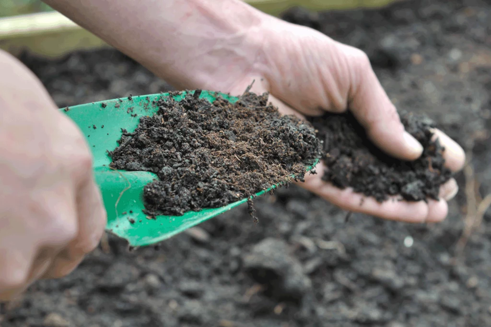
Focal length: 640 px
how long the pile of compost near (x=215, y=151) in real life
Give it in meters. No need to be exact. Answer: 0.13
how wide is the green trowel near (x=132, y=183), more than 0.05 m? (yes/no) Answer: Yes.
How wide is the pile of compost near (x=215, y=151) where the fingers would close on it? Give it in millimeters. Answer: 71
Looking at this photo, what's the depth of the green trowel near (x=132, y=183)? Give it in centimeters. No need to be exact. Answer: 36
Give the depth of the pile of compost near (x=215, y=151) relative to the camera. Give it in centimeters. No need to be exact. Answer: 39
